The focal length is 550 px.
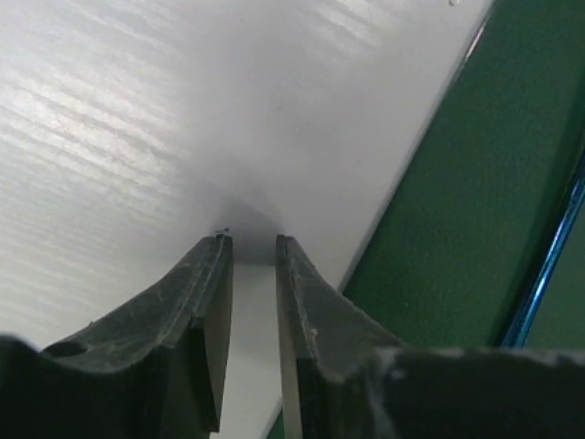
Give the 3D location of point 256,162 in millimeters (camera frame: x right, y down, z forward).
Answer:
(-9, -15, 141)

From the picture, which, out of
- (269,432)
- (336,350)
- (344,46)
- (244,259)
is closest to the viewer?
(336,350)

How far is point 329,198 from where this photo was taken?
0.146 meters

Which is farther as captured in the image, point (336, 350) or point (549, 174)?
point (549, 174)

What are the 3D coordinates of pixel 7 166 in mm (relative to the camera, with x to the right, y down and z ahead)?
(-75, -14, 138)

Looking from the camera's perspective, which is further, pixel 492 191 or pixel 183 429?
pixel 492 191

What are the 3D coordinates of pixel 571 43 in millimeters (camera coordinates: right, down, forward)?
(69, -43, 133)

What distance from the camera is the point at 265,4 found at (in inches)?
4.97

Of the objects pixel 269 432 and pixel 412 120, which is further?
pixel 269 432

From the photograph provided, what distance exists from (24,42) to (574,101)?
138mm

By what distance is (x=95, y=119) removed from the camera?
0.442ft

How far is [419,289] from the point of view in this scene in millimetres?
158

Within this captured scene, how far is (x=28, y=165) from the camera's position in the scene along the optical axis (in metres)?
0.139

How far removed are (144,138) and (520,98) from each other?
0.096m

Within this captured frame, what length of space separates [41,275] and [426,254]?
0.108m

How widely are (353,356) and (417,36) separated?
0.290 feet

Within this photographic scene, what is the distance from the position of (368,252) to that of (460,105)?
46mm

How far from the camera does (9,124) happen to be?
0.440 feet

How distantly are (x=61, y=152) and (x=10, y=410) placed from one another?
0.115 metres

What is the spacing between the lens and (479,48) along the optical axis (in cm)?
13.3

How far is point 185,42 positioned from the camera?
0.129m

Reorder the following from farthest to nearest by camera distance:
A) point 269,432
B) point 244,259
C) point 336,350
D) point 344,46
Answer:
1. point 269,432
2. point 244,259
3. point 344,46
4. point 336,350

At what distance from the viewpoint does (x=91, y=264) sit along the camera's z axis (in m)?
0.151
